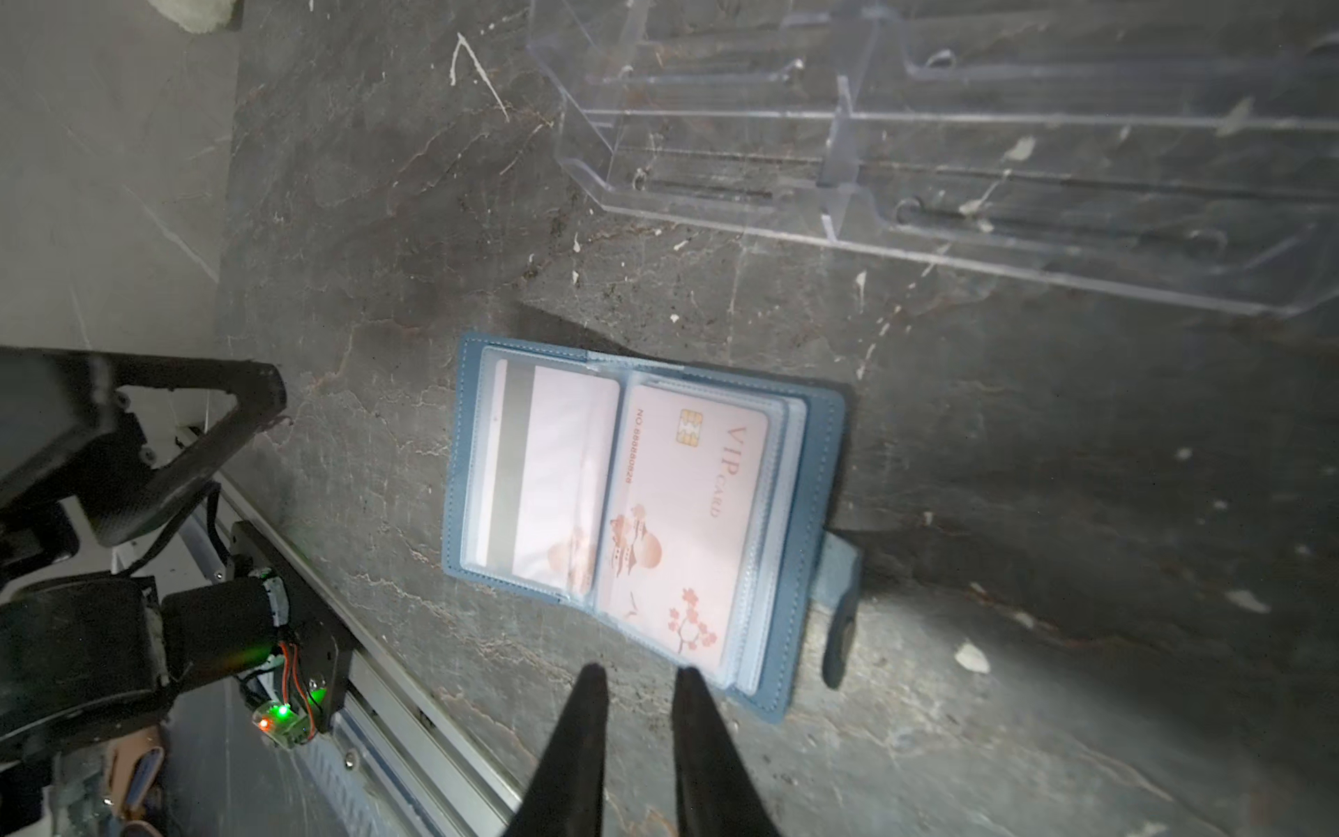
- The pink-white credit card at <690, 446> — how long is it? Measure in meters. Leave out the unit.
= 0.087
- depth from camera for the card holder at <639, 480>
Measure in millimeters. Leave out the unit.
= 180
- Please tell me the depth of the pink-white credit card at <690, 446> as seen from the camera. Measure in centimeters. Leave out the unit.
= 16.8
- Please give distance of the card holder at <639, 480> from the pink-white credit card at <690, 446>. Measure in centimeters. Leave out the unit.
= 2.6
